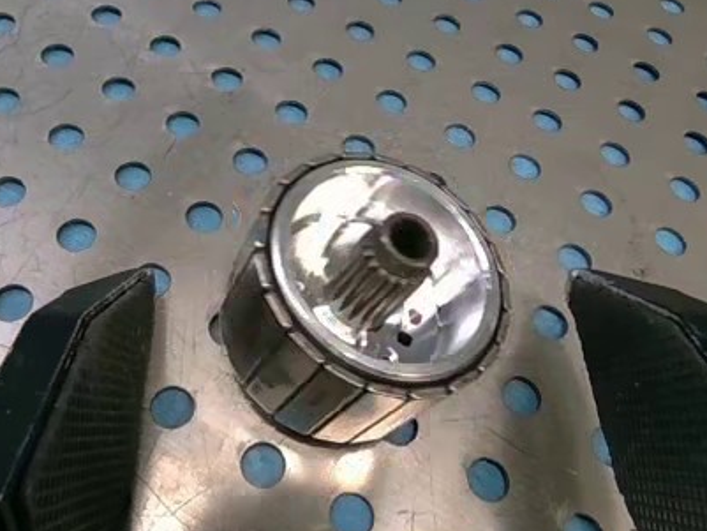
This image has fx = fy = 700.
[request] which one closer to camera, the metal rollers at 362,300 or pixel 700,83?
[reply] That's the metal rollers at 362,300.
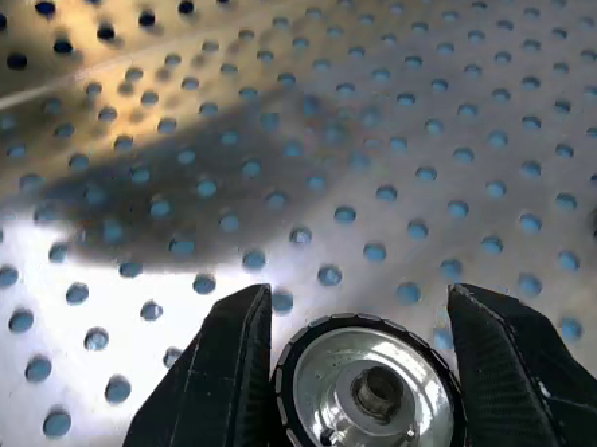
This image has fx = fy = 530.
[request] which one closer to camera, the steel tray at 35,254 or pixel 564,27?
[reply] That's the steel tray at 35,254.
